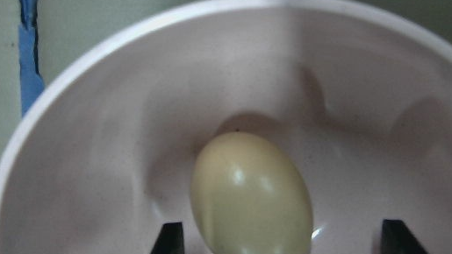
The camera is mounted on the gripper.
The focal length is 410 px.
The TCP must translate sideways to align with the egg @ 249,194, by 1.2 centimeters to the left.
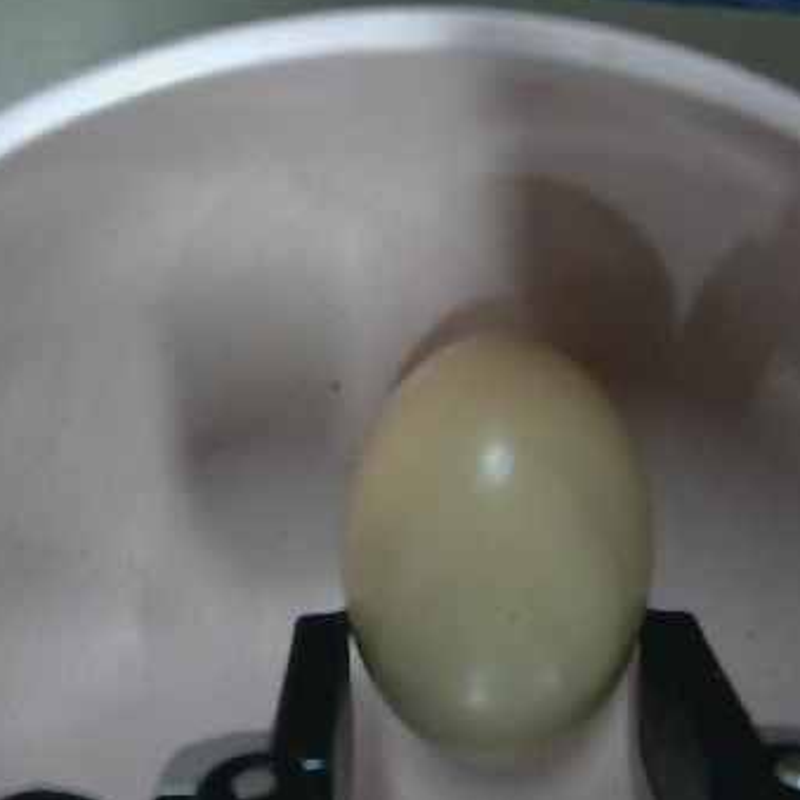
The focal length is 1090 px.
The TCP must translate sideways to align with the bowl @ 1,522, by 6.8 centimeters to the left.
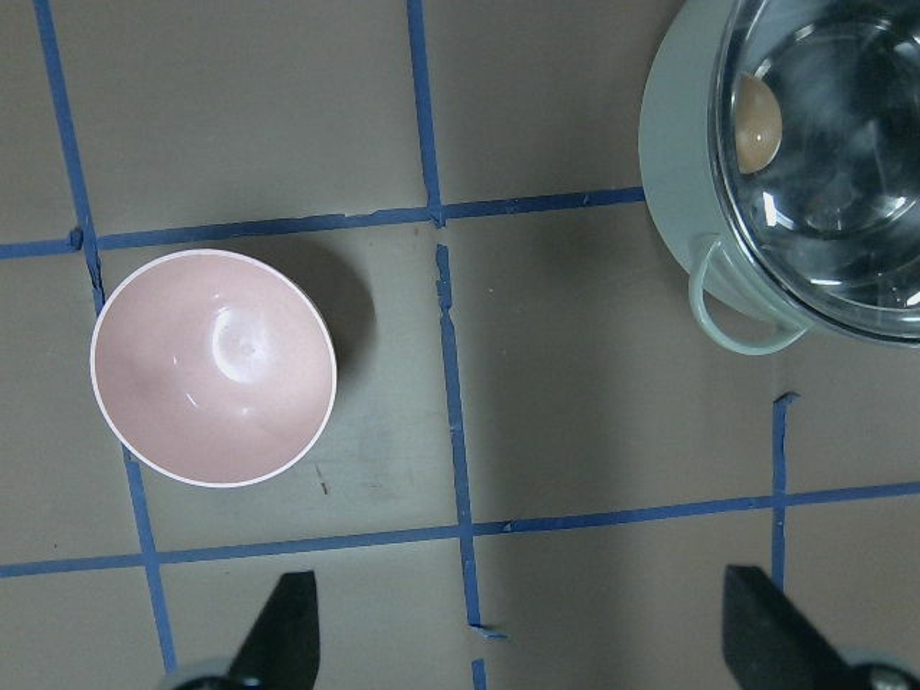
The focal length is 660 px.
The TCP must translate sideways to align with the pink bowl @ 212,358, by 18.8 centimeters to the left.
